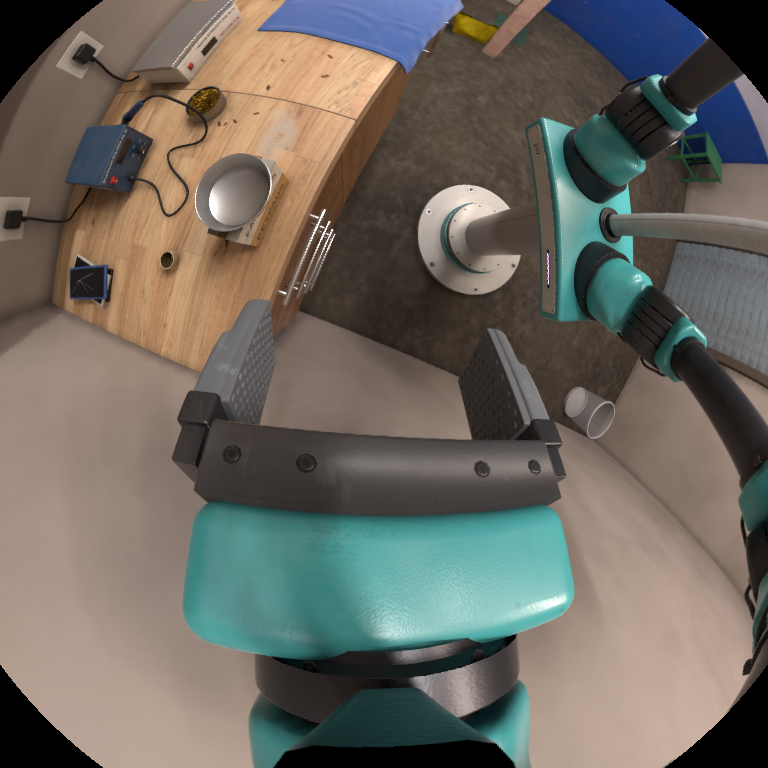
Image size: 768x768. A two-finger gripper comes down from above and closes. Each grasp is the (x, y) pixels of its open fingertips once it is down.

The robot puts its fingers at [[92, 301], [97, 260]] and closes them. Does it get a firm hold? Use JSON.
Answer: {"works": true}

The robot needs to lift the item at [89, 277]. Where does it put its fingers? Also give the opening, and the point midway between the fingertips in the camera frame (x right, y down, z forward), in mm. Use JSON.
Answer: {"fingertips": [[90, 301], [95, 257]], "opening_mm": 90, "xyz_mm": [-578, -206, 329]}

